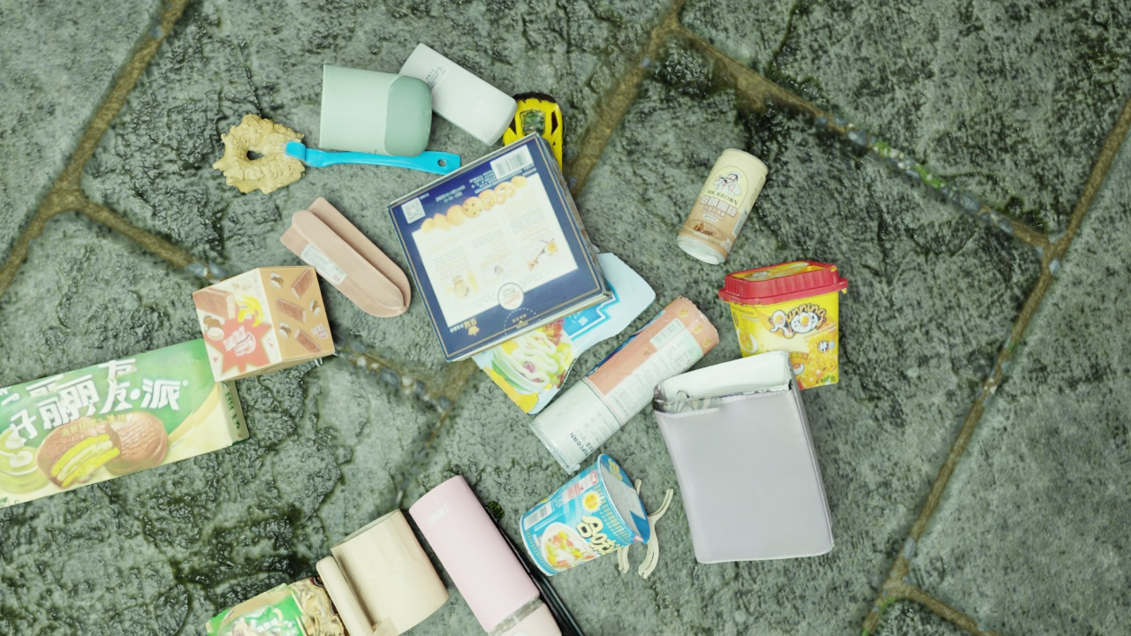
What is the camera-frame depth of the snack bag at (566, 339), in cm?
86.9
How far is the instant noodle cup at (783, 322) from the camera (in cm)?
86.6
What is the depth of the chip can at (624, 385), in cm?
86.1
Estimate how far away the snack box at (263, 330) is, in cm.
81.1
